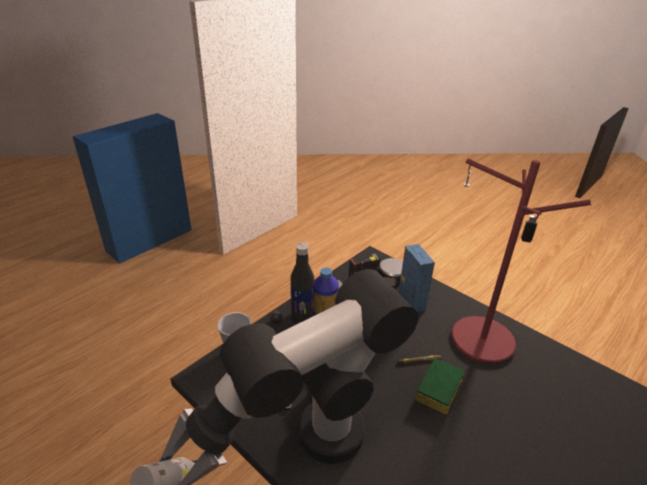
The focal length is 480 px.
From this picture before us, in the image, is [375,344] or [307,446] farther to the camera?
[307,446]

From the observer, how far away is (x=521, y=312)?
2.566m

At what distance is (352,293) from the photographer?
83.4 centimetres

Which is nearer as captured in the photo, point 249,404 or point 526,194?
point 249,404

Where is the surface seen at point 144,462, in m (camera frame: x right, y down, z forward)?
(-0.681, 0.835, 1.829)

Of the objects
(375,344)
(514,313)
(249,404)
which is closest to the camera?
(249,404)

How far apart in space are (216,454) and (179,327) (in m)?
1.720

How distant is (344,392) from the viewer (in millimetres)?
838

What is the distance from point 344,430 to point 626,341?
2086 millimetres

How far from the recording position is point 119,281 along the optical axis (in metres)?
2.696

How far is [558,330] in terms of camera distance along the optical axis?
2465mm

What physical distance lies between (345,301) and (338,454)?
320 mm

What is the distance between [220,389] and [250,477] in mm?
1207

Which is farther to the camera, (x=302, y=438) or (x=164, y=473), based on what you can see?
(x=302, y=438)

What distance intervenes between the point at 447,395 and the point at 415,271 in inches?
12.84

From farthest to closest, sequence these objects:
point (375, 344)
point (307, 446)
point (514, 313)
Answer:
point (514, 313), point (307, 446), point (375, 344)

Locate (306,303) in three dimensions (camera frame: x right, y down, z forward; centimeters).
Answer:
(-4.4, 15.5, 121.6)

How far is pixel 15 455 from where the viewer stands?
1.837 metres

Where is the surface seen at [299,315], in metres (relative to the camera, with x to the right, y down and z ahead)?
(-0.062, 0.187, 1.237)

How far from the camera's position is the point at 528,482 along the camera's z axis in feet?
3.035

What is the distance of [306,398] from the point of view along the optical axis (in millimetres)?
1069

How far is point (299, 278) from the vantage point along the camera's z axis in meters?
1.175

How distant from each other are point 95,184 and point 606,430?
8.107 feet
